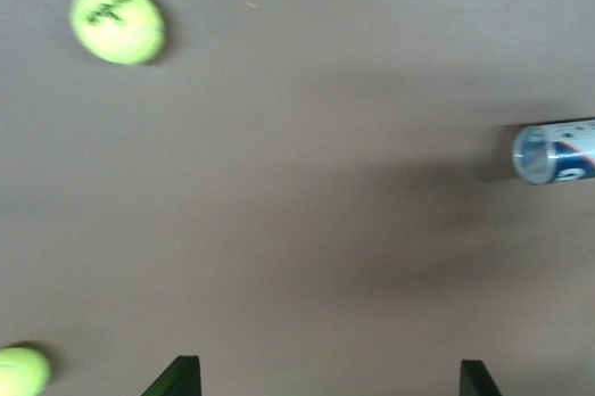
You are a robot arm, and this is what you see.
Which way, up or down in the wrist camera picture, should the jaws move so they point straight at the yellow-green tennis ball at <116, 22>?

Up.

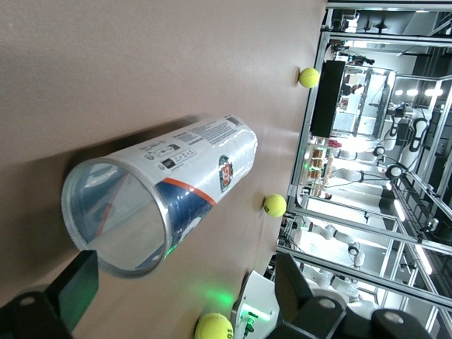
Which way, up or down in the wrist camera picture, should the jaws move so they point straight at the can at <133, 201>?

Up.

